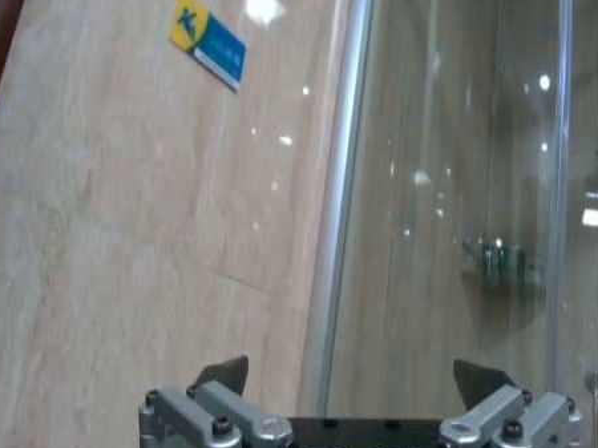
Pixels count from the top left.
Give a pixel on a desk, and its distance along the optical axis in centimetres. desk not found
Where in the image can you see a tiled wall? 124,237
